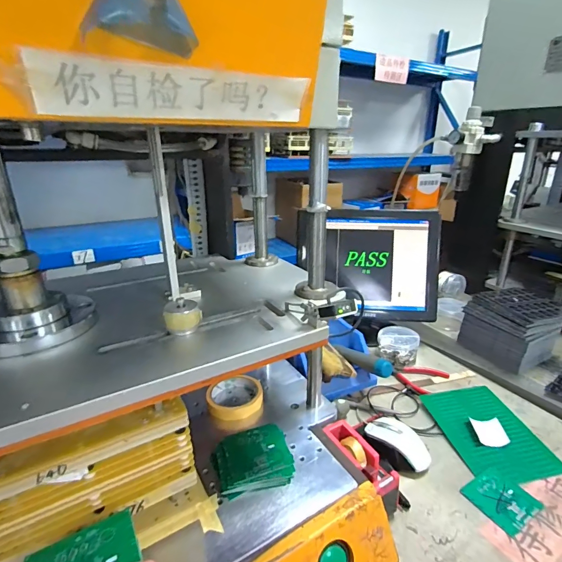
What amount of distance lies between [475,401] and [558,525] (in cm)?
23.2

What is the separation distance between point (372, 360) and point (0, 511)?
54.7 cm

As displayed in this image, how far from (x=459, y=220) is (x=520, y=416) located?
70.1 cm

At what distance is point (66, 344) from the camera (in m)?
0.416

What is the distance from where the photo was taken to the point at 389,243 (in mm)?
893

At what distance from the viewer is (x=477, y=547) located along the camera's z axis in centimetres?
45.1

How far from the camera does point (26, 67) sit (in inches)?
9.54

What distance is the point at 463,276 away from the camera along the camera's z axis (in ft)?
3.762

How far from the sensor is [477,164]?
3.530ft

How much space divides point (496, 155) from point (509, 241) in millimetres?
261

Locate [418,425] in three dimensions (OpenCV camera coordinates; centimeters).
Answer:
(26.0, 27.2, 66.1)

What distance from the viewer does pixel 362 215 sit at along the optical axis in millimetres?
914

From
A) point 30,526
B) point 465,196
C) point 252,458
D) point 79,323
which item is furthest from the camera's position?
point 465,196

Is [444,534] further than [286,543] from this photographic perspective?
Yes

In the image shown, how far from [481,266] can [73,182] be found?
1.579 metres

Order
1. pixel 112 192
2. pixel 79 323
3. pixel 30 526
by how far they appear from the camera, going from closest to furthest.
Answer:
pixel 30 526 → pixel 79 323 → pixel 112 192

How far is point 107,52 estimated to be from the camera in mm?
260

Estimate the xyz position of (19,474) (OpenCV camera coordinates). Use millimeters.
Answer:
(-226, 168, 328)

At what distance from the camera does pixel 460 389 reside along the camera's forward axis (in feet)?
2.390

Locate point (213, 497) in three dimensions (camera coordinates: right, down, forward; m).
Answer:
(-0.082, 0.266, 0.450)

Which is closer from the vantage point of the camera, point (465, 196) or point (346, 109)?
point (465, 196)

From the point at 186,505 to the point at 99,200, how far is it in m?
1.486

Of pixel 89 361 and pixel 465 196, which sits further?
pixel 465 196
